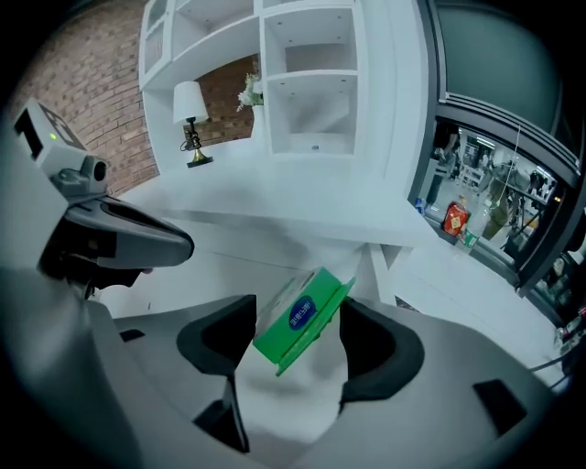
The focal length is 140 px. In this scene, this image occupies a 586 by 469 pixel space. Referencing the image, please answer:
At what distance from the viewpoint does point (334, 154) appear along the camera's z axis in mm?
380

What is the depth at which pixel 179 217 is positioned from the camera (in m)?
0.175

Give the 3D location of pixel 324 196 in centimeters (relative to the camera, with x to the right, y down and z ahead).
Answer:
(3.8, -4.2, 16.6)

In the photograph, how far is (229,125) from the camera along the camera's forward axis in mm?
879

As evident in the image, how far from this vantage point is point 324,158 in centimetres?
38.1

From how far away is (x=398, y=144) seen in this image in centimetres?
39.8

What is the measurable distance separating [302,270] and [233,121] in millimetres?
1237

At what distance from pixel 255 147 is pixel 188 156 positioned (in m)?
0.576

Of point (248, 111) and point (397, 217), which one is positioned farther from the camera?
point (248, 111)

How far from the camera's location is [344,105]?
47.8cm

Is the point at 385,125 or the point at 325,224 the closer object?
the point at 325,224

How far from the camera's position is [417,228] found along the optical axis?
0.342 ft

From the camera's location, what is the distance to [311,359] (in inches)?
5.68

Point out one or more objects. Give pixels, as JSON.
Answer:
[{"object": "green packet", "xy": [301, 321]}]

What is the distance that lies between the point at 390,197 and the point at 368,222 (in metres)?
0.079

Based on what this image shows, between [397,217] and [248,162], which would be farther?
[248,162]

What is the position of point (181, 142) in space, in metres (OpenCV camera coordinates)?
(-0.713, -0.560, 0.654)

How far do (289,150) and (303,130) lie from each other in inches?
9.05
